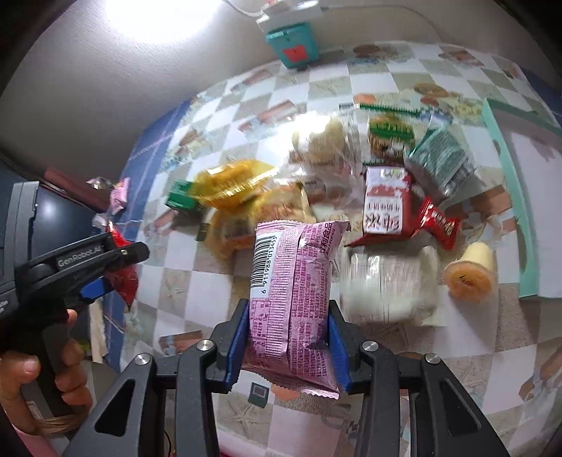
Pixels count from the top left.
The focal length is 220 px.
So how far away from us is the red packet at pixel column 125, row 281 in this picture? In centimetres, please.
Maybe 17.3 centimetres.
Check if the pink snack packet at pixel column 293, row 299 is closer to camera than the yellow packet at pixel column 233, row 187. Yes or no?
yes
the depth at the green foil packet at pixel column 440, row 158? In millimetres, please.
Roughly 136 millimetres.
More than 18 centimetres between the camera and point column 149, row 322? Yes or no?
yes
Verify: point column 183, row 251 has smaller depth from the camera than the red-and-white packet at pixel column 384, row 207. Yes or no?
no
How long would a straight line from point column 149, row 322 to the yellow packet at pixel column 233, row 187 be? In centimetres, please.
Roughly 24.3 centimetres in a straight line.
